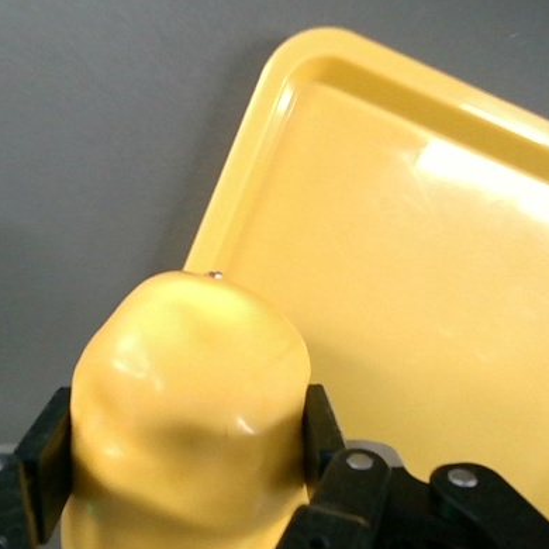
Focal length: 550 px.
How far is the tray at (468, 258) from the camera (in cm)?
31.9
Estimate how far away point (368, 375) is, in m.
0.328
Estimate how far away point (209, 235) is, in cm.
28.8
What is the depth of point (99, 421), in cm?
14.2
